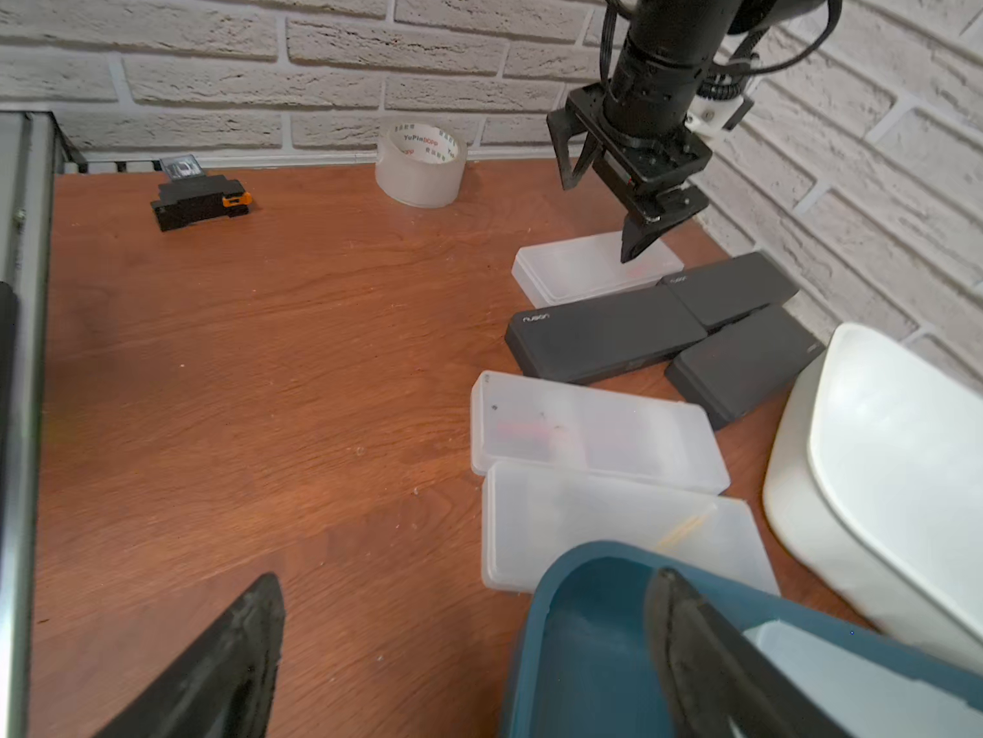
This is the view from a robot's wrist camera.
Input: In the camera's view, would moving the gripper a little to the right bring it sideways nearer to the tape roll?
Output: No
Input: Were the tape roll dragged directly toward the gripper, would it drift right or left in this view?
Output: Right
